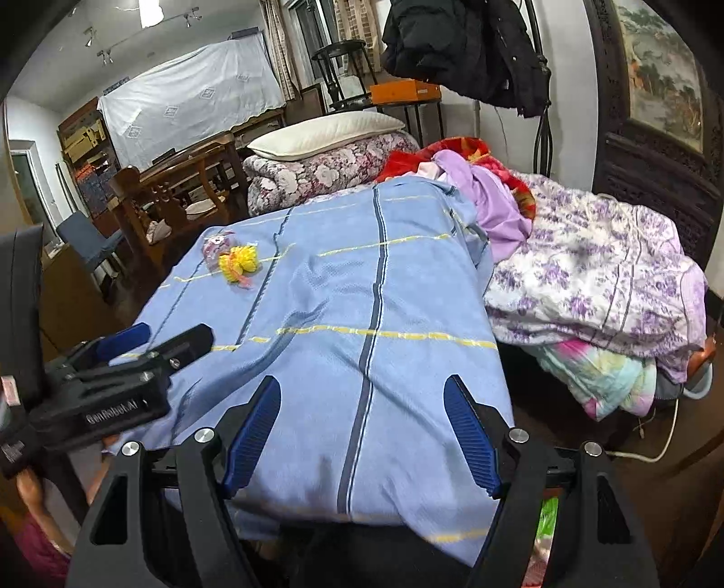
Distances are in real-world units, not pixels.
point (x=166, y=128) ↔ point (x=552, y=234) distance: 335.2 centimeters.
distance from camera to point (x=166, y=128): 190.9 centimeters.
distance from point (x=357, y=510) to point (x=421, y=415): 7.7 centimeters.
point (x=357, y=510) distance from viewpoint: 13.8 centimeters.
